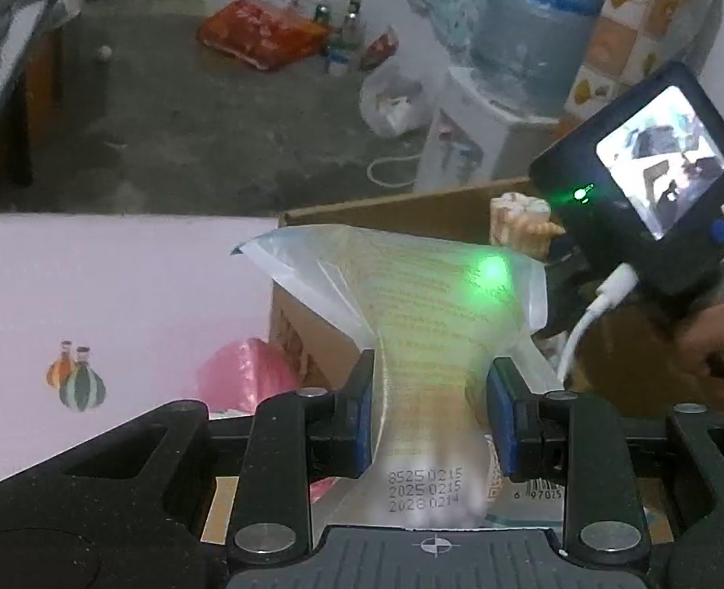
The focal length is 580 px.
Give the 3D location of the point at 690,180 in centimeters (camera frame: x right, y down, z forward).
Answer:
(11.2, -3.8, 17.4)

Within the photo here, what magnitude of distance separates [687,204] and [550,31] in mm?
955

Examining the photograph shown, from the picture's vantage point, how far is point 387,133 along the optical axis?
1.658 meters

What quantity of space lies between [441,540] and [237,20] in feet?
6.975

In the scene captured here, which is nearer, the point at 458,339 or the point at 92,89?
the point at 458,339

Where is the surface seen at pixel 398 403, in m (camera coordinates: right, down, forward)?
(0.009, 0.027, 0.142)

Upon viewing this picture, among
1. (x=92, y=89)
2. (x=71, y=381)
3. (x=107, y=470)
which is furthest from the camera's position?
(x=92, y=89)

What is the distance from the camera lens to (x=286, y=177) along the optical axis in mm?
1411

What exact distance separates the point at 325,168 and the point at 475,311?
1.359 meters

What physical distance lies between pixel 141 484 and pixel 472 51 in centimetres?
120.9

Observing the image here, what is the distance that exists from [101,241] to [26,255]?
0.063m

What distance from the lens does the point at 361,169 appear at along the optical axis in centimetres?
150.1

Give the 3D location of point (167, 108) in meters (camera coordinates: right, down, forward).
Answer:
(-0.573, -0.516, 1.555)

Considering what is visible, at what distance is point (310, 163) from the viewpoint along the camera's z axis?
4.854 feet

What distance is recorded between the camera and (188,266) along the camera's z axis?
1.382 feet

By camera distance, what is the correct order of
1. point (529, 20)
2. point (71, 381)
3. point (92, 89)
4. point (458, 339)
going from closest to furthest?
point (458, 339)
point (71, 381)
point (529, 20)
point (92, 89)

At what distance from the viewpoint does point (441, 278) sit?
0.167m

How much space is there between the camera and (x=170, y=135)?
4.767 ft

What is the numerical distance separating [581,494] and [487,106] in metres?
1.139

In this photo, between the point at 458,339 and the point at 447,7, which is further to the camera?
the point at 447,7

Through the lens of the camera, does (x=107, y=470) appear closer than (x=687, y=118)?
Yes

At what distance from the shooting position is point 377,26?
82.20 inches

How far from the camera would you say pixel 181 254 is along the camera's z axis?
16.92 inches
